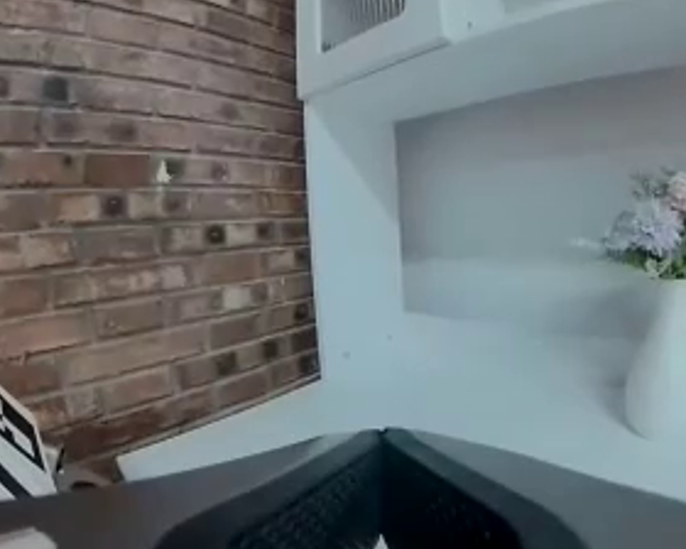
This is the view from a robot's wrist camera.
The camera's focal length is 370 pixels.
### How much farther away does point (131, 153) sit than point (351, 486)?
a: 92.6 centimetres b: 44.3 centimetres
b

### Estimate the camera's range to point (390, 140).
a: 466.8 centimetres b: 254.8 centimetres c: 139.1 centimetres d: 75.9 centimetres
d

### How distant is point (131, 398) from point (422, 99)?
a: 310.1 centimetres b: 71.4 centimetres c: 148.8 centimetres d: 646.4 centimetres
b

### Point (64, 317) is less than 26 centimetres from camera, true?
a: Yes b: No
b

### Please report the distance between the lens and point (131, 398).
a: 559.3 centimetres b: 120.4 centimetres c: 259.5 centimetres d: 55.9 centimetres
d

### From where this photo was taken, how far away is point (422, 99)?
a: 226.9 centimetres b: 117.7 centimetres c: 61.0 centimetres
c

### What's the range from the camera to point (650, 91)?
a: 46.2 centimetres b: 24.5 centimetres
a

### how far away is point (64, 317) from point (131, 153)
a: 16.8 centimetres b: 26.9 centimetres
b

